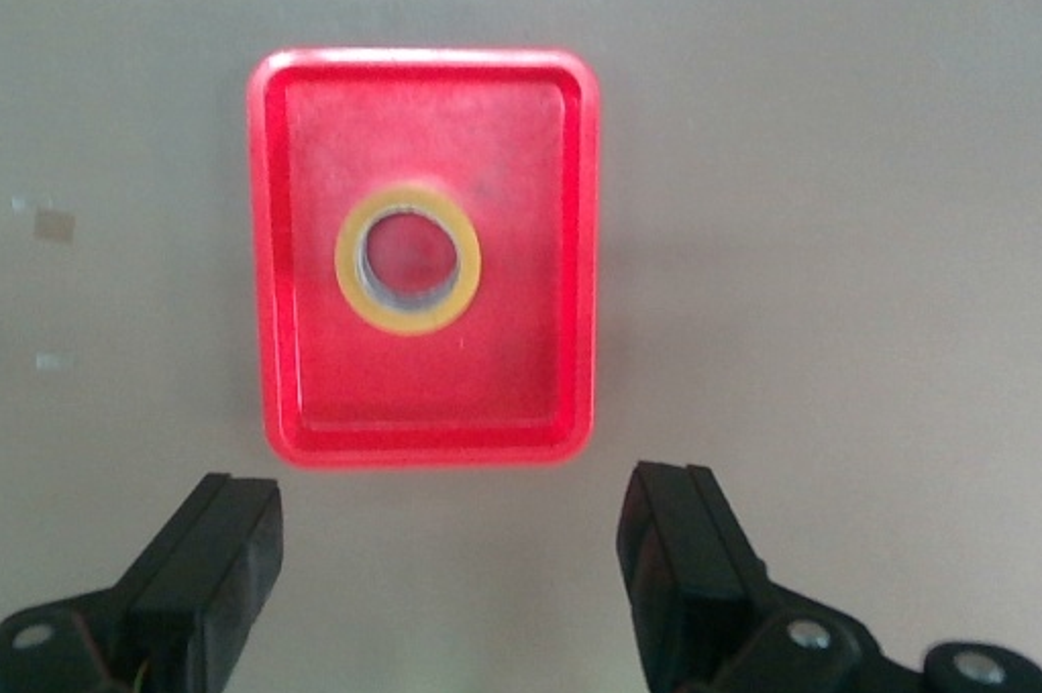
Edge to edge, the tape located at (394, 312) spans 4 in.
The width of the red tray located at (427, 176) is 10 in.
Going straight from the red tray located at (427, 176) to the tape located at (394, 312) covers 4 in.
